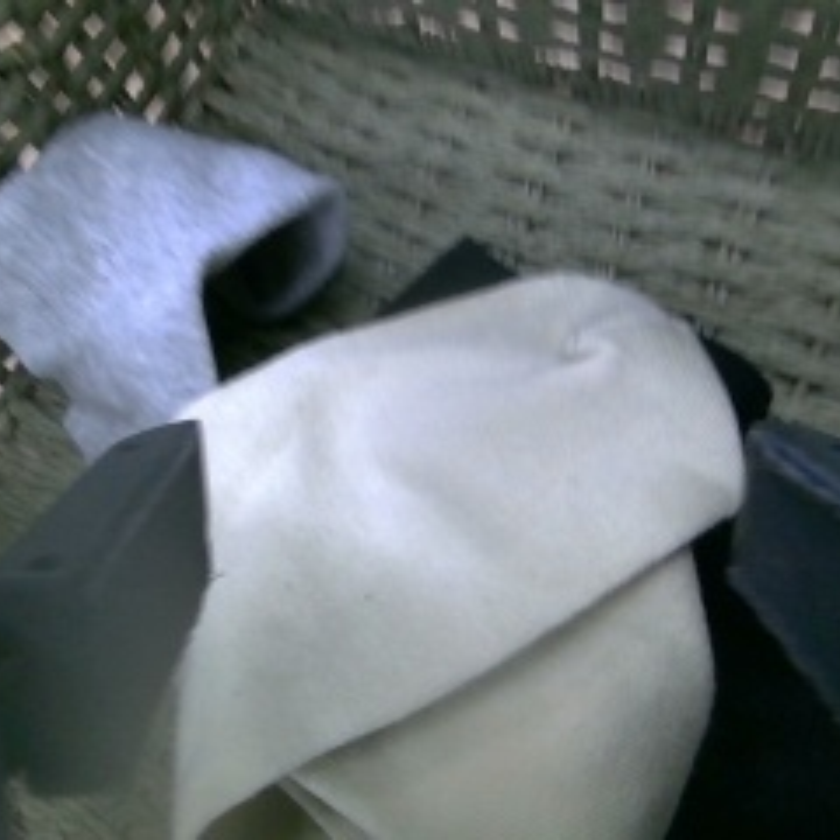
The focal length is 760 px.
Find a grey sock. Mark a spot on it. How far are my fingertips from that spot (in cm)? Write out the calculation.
Where the fingertips would meet: pixel (464, 475), depth: about 11.2 cm
Grey sock: pixel (131, 264), depth: about 16.9 cm
Forward = object depth - fingertip depth = 16.9 - 11.2 = 5.7 cm
Right of the fingertips: about -7.0 cm
Down from the fingertips: about -4.3 cm
Straight-line distance = sqrt(forward^2 + right^2 + down^2) = sqrt(5.7^2 + (-7.0)^2 + (-4.3)^2) = 10.0 cm
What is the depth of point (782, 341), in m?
0.176
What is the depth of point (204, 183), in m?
0.173
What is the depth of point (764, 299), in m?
0.179
